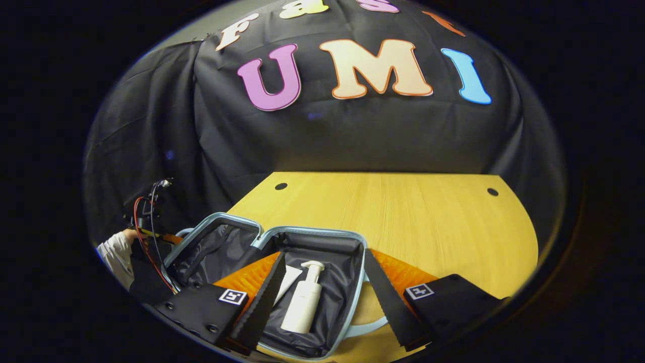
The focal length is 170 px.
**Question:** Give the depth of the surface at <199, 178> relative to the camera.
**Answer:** 65.9 cm

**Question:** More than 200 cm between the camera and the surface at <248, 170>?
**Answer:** nope

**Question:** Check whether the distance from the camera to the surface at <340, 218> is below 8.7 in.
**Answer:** nope

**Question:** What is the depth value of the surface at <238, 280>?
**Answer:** 8.5 cm

